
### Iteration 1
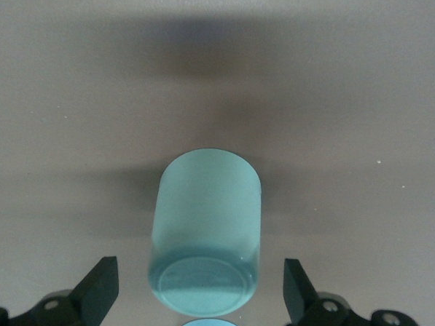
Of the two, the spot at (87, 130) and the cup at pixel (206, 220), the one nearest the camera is the cup at pixel (206, 220).
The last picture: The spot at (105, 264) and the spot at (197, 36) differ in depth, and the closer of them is the spot at (105, 264).
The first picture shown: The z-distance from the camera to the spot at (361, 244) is 23.5 centimetres.

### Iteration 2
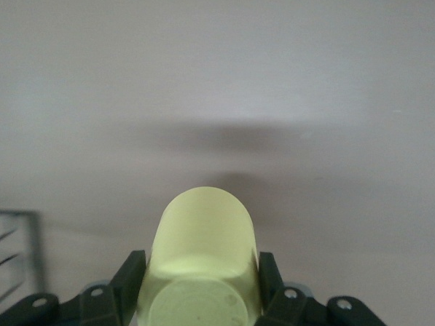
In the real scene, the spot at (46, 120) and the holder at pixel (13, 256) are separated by 17.9 centimetres, point to point.
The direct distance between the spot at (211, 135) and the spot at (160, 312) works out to 20.7 centimetres.
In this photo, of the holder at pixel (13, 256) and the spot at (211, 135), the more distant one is the holder at pixel (13, 256).

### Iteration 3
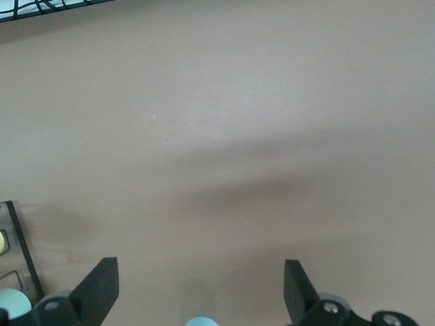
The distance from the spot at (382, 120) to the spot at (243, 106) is 24.5 centimetres.
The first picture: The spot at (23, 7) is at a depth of 15.5 centimetres.
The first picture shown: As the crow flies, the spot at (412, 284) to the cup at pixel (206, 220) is 23.7 centimetres.
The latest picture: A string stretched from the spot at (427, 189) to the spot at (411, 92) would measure 17.7 centimetres.
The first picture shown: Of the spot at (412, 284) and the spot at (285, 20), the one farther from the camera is the spot at (412, 284).
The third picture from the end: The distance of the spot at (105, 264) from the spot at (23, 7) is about 14.6 centimetres.
